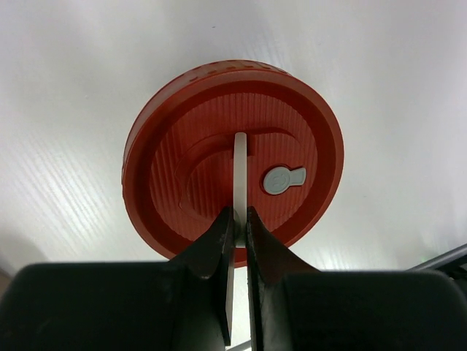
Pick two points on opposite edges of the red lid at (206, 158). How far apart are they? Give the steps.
Actual size ≈ 10.7 cm
Opposite edges: (123, 167), (342, 144)
Size in the image = sqrt((342 - 123)^2 + (167 - 144)^2) = 220 px
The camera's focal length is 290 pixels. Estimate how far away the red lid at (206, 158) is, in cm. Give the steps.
Distance from the camera = focal length * actual size / size in the image = 290 * 10.7 / 220 = 14.1 cm
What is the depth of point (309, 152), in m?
0.148
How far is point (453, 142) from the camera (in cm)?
29.4
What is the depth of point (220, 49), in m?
0.230
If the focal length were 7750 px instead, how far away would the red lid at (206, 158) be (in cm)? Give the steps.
Distance from the camera = focal length * actual size / size in the image = 7750 * 10.7 / 220 = 376.9 cm
